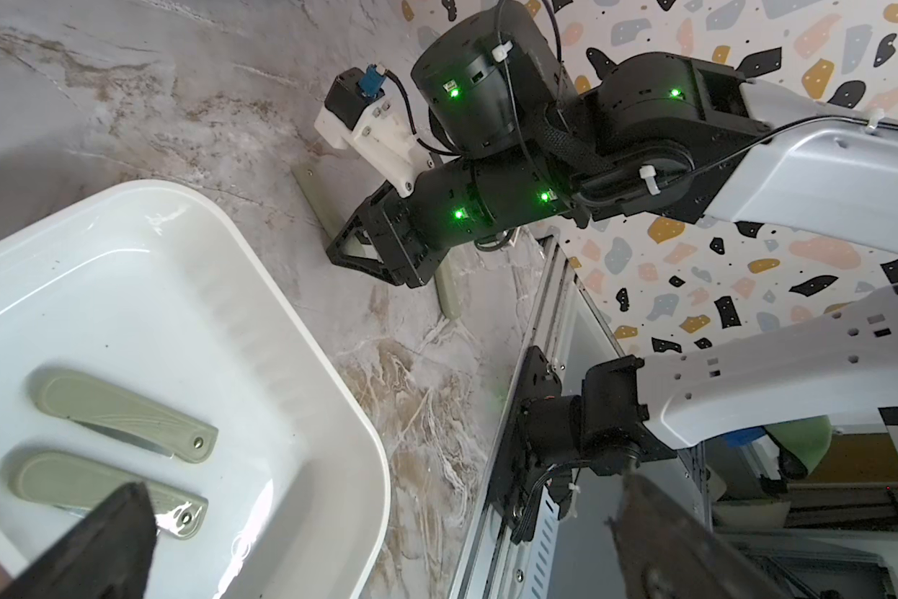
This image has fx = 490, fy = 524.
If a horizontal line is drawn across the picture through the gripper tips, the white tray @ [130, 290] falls above it.
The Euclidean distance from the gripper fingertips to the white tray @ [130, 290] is 0.25 metres.
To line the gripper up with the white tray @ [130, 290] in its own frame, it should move 0.15 metres to the left and 0.08 metres down.
